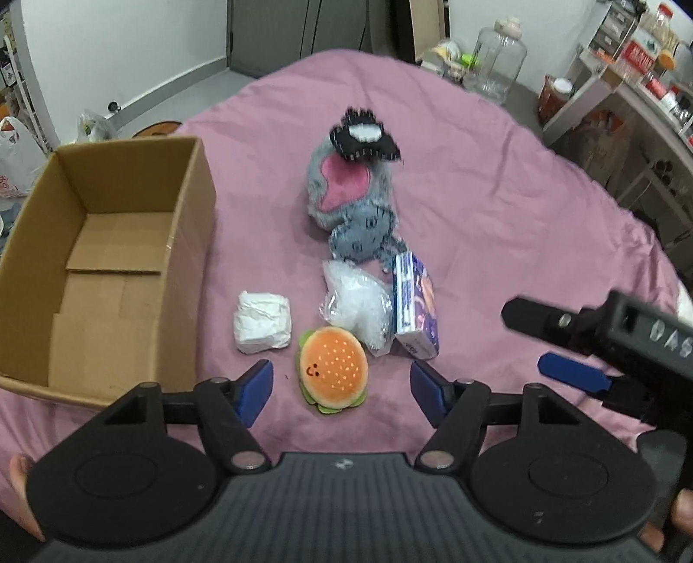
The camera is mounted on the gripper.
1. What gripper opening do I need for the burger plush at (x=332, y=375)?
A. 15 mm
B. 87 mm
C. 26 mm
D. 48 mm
D.
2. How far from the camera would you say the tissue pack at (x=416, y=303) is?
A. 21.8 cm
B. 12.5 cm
A.
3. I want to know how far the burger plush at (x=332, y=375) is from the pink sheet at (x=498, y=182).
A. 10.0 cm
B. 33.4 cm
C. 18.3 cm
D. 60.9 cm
B.
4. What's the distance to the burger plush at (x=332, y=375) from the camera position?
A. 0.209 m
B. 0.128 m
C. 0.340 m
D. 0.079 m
A.
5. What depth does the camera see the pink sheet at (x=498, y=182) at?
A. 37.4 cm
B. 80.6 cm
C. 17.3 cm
A.
